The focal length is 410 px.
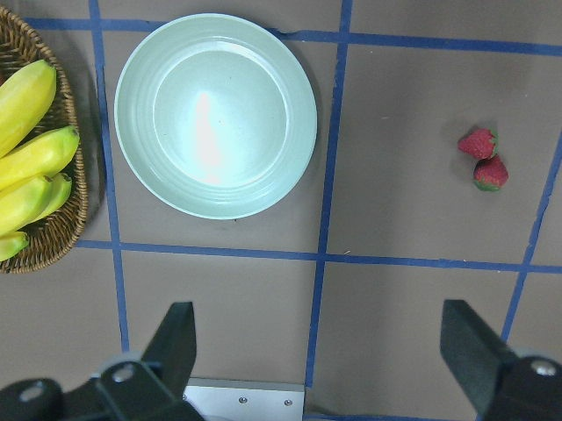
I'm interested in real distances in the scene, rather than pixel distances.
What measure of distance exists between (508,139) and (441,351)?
35.3 centimetres

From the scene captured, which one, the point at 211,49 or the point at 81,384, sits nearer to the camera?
the point at 211,49

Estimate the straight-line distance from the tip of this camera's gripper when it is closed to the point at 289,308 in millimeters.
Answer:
351

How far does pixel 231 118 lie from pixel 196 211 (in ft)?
0.337

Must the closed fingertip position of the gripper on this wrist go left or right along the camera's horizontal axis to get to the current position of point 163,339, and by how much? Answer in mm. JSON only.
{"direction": "left", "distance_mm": 47}

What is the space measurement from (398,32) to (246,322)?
1.198ft

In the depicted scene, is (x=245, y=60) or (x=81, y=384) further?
(x=81, y=384)

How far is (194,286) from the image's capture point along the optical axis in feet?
1.610

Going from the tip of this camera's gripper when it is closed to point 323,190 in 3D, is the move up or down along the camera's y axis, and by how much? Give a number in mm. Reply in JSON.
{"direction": "up", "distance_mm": 59}

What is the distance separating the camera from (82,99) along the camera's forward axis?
1.363ft

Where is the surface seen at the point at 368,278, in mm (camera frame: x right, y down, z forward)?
(95, 82, 485)

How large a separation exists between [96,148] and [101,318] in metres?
0.217

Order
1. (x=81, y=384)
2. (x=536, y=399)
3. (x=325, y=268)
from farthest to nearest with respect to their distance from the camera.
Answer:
1. (x=81, y=384)
2. (x=325, y=268)
3. (x=536, y=399)

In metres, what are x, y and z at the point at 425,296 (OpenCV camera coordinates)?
(0.165, 0.105, 0.493)

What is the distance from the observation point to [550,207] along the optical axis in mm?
452

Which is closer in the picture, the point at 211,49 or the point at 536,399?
the point at 536,399

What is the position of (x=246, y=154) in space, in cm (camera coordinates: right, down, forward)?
(-4.3, -5.7, 42.7)

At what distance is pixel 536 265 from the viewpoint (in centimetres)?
47.7

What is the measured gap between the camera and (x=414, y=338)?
1.688 feet

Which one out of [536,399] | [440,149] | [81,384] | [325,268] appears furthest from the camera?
[81,384]

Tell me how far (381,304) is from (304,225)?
14.1cm

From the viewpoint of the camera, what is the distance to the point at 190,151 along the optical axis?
426 mm

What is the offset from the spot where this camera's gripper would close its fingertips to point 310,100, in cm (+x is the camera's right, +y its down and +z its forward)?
(1.0, -14.3, 23.3)

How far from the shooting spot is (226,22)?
369 mm

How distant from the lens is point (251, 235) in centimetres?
46.6

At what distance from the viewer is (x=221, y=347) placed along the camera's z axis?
0.523 metres

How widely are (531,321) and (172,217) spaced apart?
0.450 metres
